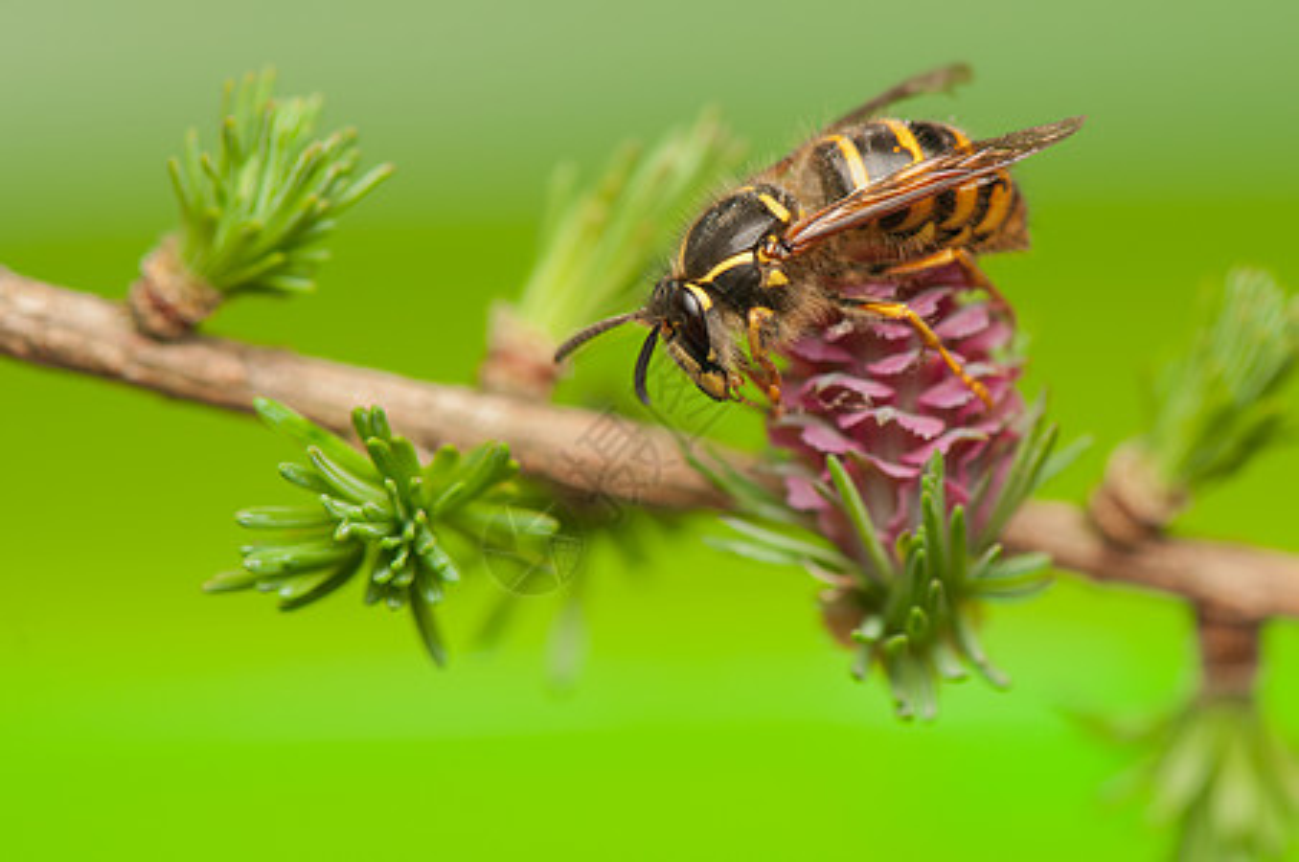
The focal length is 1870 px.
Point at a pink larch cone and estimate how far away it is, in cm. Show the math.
Position in the image: (900, 403)
Endpoints: (814, 512), (992, 297)
Size in the image = sqrt((992 - 814)**2 + (512 - 297)**2) = 279 px
Physical size ~ 1.1 cm
Distance from the camera = focal length * physical size / size in the image = 1870 * 1.1 / 279 = 7.4 cm
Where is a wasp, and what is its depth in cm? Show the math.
Position in the image: (831, 239)
Endpoints: (556, 360), (1079, 119)
Size in the image = sqrt((1079 - 556)**2 + (360 - 119)**2) = 576 px
Physical size ~ 2.2 cm
Distance from the camera = focal length * physical size / size in the image = 1870 * 2.2 / 576 = 7.1 cm
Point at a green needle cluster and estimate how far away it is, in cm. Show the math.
Position in the image: (912, 573)
Endpoints: (711, 541), (1047, 581)
Size in the image = sqrt((1047 - 711)**2 + (581 - 541)**2) = 338 px
Physical size ~ 1.3 cm
Distance from the camera = focal length * physical size / size in the image = 1870 * 1.3 / 338 = 7.2 cm
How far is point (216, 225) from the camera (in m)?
0.075
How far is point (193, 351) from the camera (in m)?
0.077
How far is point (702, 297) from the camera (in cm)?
7.0
